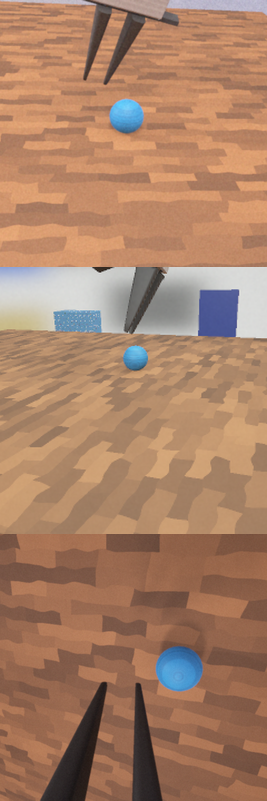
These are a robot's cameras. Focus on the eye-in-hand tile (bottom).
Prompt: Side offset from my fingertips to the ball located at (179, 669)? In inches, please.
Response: Right 1.8 in.

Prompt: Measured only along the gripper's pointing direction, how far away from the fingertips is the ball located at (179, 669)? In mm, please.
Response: 19 mm.

